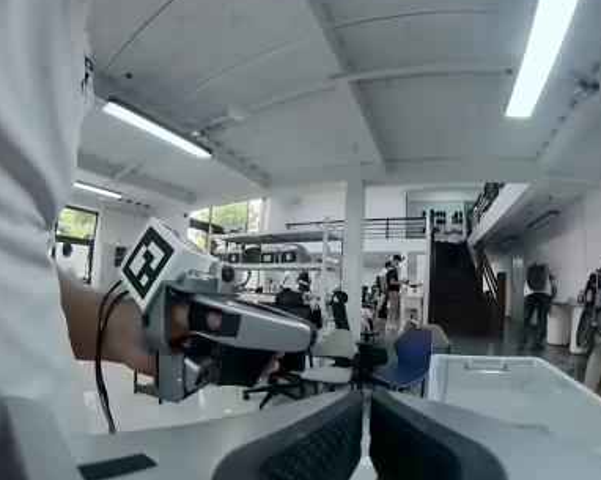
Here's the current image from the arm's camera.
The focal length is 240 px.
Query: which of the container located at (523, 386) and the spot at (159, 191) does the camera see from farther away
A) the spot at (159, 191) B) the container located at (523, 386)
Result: A
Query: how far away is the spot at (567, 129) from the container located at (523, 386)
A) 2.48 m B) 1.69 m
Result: A
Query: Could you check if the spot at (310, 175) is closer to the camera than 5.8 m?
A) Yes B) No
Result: A
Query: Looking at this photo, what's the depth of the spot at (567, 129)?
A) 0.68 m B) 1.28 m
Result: B
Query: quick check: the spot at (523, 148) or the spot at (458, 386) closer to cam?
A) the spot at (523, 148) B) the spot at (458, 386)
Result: B
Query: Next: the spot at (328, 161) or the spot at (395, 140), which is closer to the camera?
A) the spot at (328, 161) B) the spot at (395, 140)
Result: B
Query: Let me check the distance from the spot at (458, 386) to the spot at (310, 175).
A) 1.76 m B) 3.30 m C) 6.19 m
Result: B
